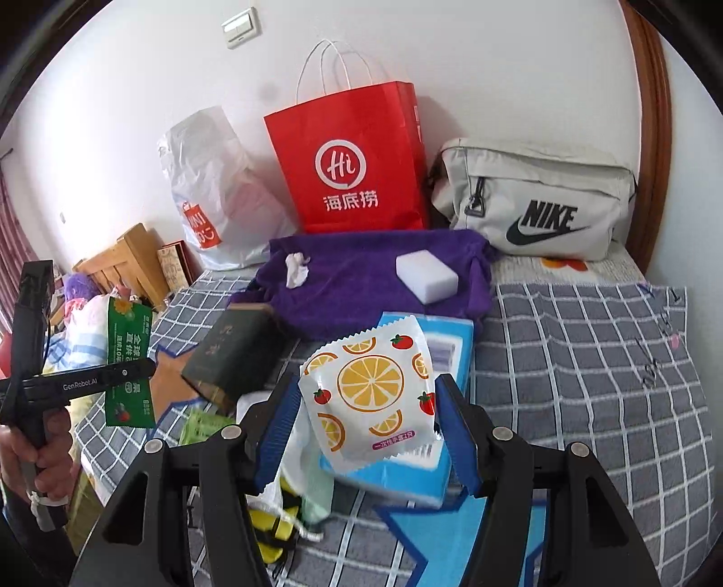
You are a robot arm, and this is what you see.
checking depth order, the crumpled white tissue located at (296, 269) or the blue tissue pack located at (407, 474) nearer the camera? Looks like the blue tissue pack.
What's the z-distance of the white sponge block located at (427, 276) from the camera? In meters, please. Roughly 0.326 meters from the viewpoint.
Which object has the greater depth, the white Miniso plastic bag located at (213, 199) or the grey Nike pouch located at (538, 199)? The more distant is the white Miniso plastic bag.
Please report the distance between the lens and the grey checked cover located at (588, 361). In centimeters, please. Maybe 23.1 centimeters.
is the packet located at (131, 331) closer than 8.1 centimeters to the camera no
